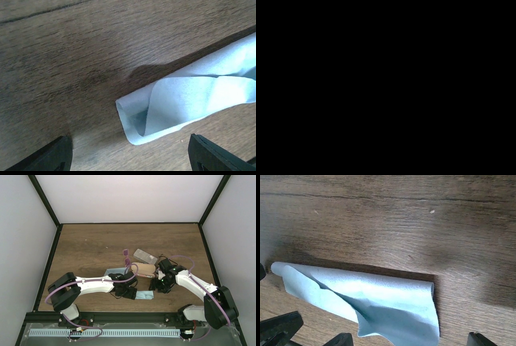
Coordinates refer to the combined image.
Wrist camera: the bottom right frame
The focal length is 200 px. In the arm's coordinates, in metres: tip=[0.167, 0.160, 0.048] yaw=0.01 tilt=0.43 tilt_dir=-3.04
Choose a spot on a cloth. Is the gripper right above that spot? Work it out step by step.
Cloth: at (377, 304)
Going straight down, the gripper lands at: (432, 306)
Offset right in the picture ≈ -0.041 m
Offset up in the picture ≈ -0.011 m
Picture right, in the arm's axes = (cos(yaw), sin(yaw)) = (cos(0.01), sin(0.01)) = (1.000, 0.010)
Picture up, in the arm's axes = (-sin(yaw), cos(yaw)) = (-0.010, 1.000)
Move = offset right × picture right + offset up × picture up = -0.041 × (1.000, 0.010) + (-0.011) × (-0.010, 1.000) = (-0.041, -0.011) m
Target = tip + move = (0.167, 0.160) + (-0.041, -0.011) = (0.126, 0.149) m
Distance to move = √((-0.041)² + (-0.011)²) = 0.042 m
Lined up (within 0.02 m)? 0.042 ≥ 0.02, so no
